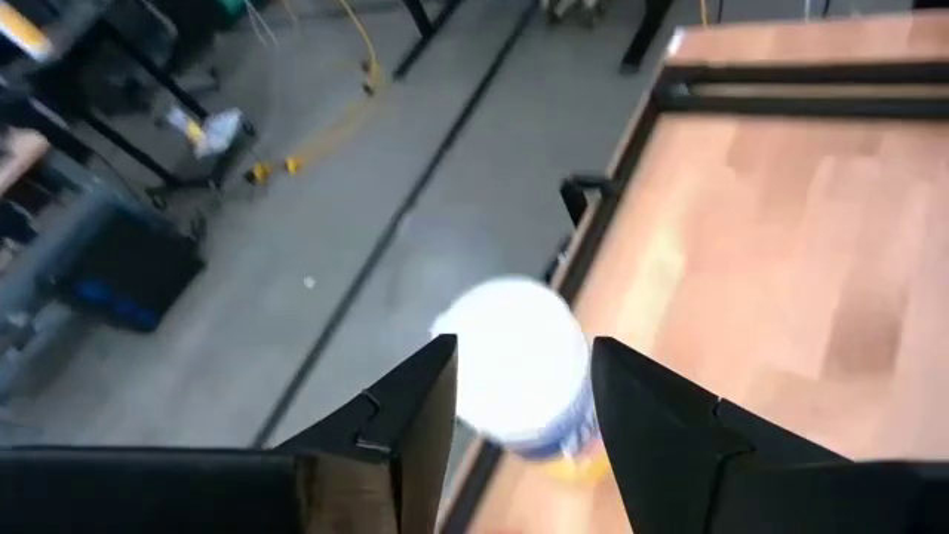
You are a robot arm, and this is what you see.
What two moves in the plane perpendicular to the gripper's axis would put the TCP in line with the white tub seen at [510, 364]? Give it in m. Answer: Move 0.010m right and 0.106m down.
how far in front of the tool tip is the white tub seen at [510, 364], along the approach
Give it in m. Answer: It's 0.175m.
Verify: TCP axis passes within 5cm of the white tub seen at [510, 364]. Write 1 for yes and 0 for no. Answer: 0
